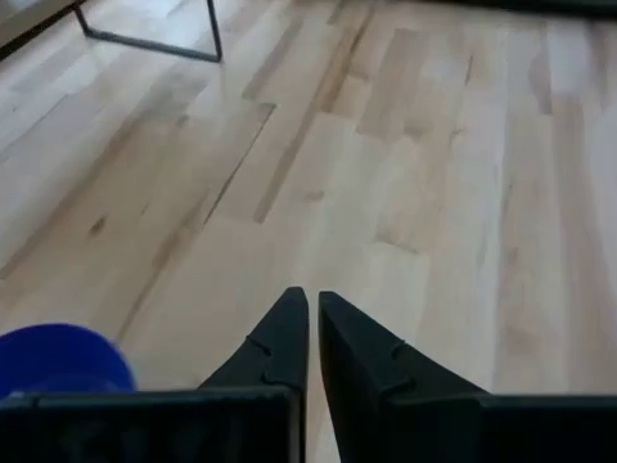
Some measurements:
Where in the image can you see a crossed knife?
I don't see any crossed knife in this image.
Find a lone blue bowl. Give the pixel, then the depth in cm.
(4, 385), 24.0cm
